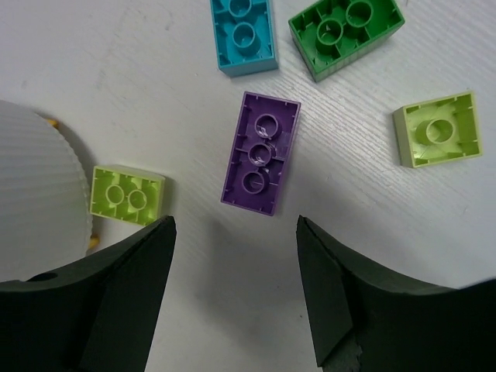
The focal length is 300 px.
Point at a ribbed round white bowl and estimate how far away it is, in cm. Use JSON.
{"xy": [45, 217], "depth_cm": 16.7}
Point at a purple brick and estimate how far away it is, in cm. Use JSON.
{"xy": [267, 119], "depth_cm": 17.1}
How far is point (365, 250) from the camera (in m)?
0.183
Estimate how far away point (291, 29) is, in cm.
16.1
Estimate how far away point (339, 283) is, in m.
0.084
